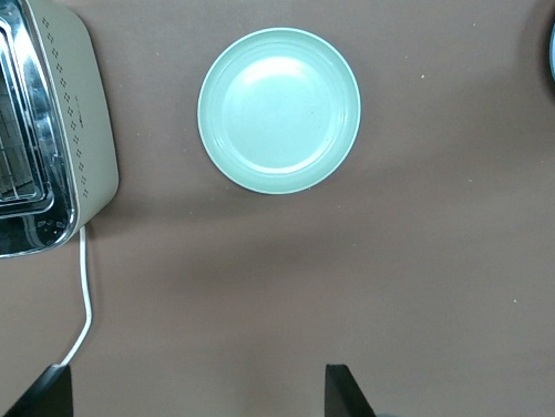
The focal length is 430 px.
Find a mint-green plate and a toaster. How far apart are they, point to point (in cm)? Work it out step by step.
Mint-green plate: at (279, 95), depth: about 53.5 cm
Toaster: at (10, 51), depth: about 35.5 cm
Difference in the image plane: about 24.6 cm
Depth difference = 53.5 - 35.5 = 18.0 cm
Total distance = sqrt(difference in the image plane^2 + depth difference^2) = sqrt(24.6^2 + 18.0^2) = 30.5 cm
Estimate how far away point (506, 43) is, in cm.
52.4
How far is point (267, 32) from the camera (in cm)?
50.0
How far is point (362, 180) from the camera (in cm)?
57.0
